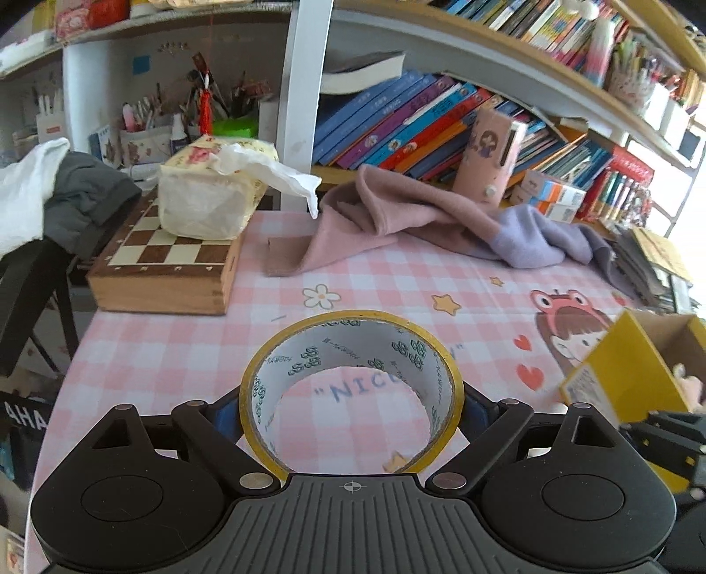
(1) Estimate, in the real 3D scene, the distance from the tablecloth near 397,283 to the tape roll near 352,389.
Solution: approximately 156mm
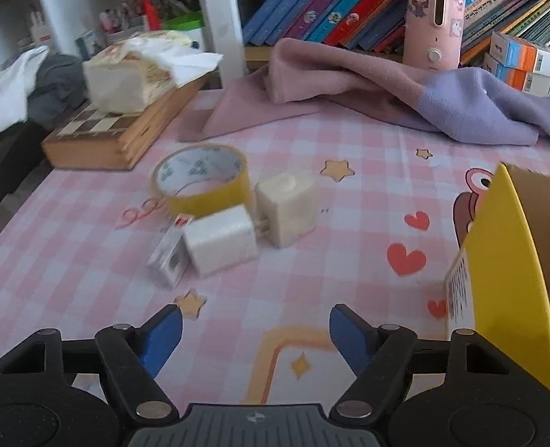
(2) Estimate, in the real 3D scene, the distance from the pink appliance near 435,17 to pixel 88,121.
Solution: approximately 479mm
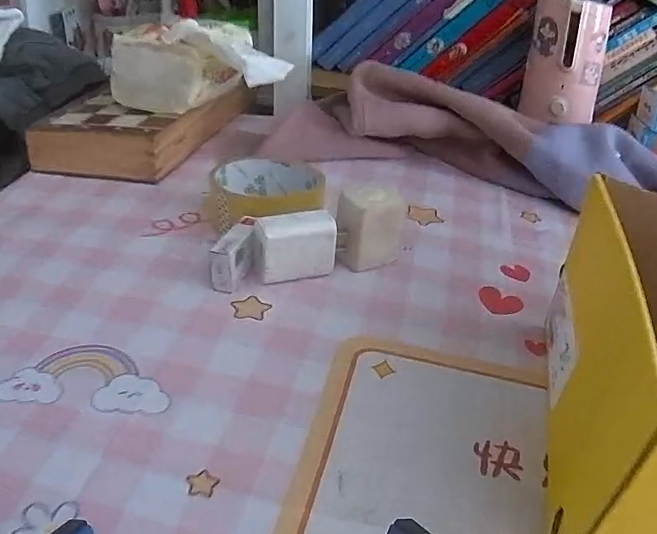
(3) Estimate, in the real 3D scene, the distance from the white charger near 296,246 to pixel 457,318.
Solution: approximately 118mm
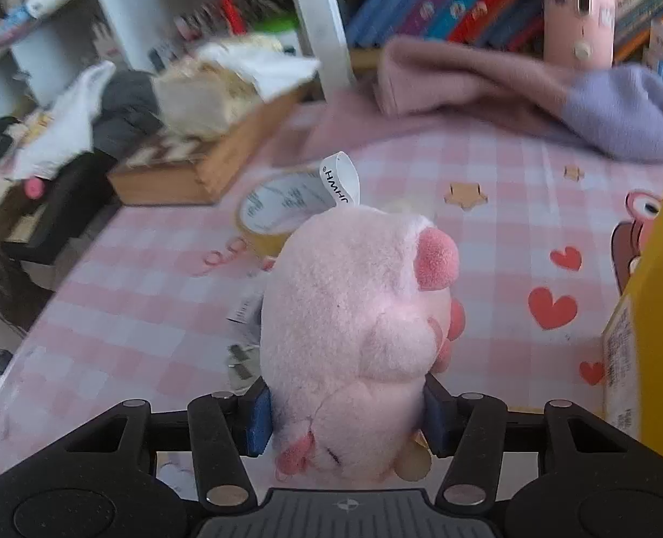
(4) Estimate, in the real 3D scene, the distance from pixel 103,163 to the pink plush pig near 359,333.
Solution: approximately 574mm
